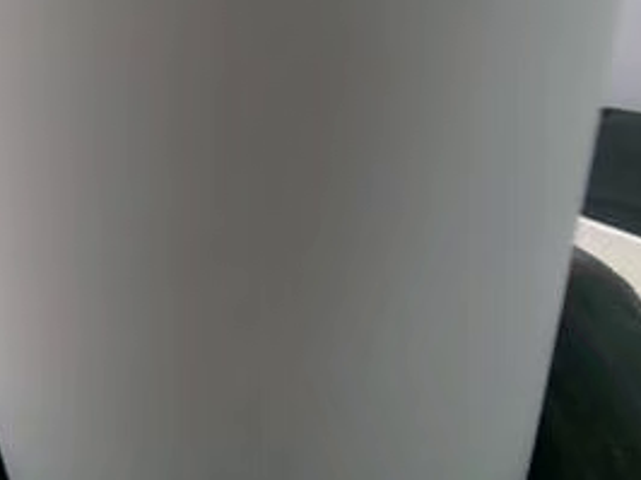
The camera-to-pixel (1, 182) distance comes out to 5.3 cm.
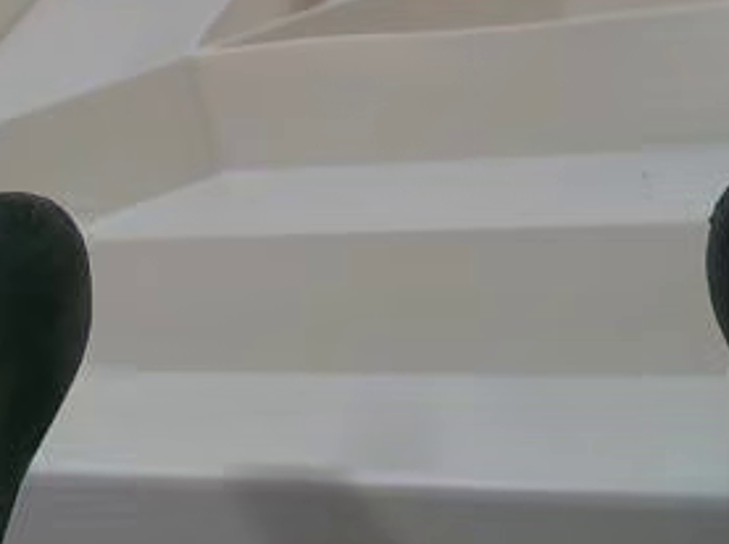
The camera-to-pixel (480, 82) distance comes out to 22.2 cm.
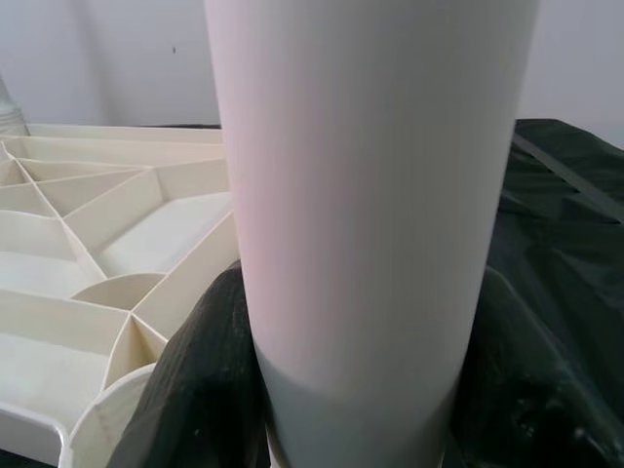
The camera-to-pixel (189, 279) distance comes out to 20.2 cm.
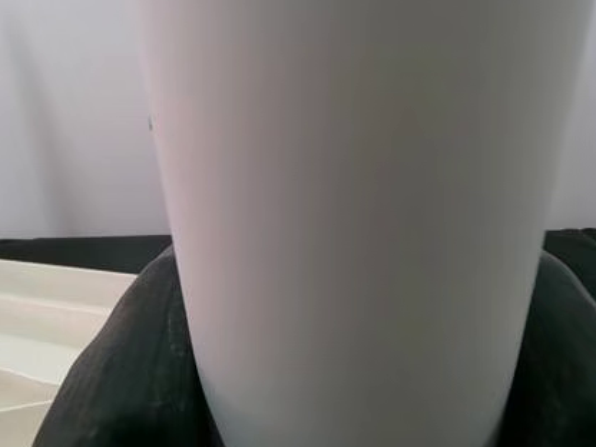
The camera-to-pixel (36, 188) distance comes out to 67.0 cm.
